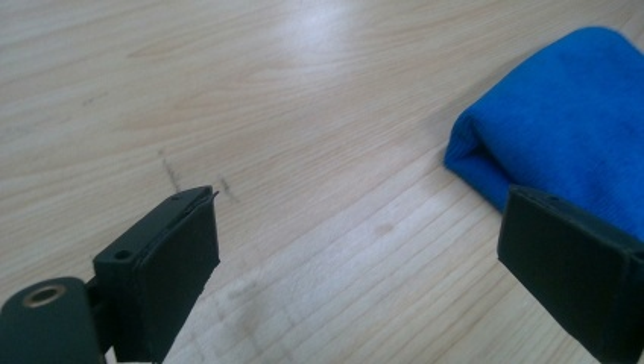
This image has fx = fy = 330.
Point (135, 53) further away than the cloth at (562, 129)? Yes or no?
=> yes
how far away is point (172, 105) from the camera in this shot
=> 18.7 cm
what depth is point (474, 241) at
=> 15.7 cm
I'd like the distance from the camera to point (362, 53).
=> 22.0 cm
which is nearer, point (492, 251) or point (304, 29)
=> point (492, 251)
How far does point (55, 237) lie from the point of view of this shot?
=> 14.5 cm
Report the point-to-point distance between the cloth at (562, 129) and point (135, 53).
=> 24.4 cm
